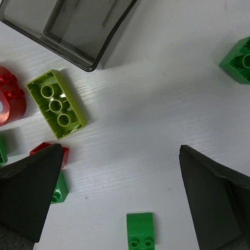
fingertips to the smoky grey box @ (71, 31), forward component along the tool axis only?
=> The gripper's remaining advance to be level with the smoky grey box @ (71, 31) is 0.122 meters.
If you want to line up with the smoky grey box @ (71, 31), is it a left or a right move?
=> The smoky grey box @ (71, 31) is positioned to the gripper's left.
